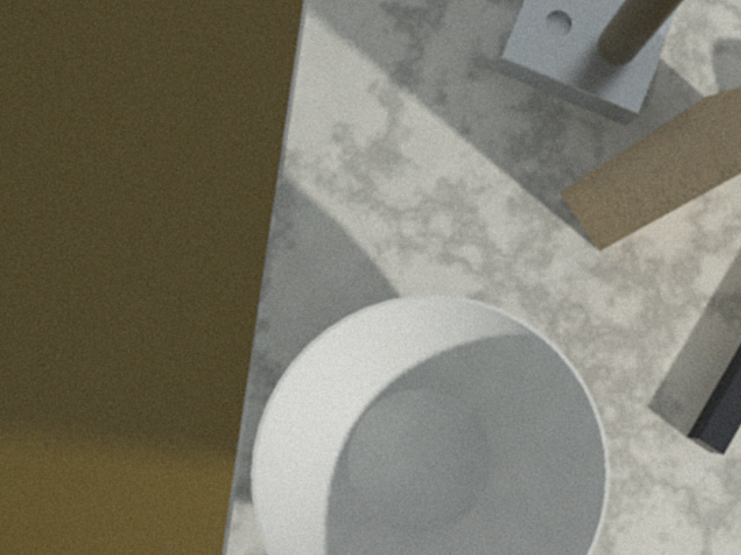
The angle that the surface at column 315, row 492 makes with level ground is 55°.
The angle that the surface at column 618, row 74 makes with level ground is 0°.
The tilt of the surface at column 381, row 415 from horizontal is 0°.
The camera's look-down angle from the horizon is 83°.
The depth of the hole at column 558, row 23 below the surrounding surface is 0.005 m.
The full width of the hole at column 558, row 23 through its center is 0.011 m.
